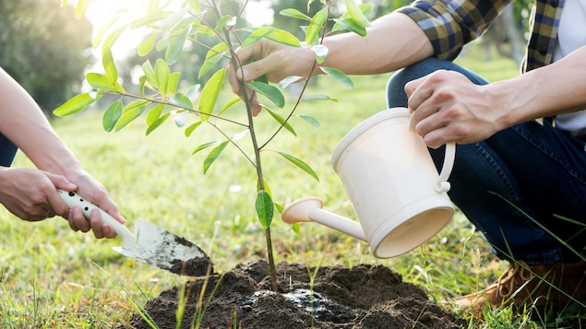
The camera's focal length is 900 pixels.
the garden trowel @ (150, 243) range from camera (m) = 1.290
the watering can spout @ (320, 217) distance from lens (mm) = 1222
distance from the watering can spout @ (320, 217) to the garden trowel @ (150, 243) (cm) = 25.4
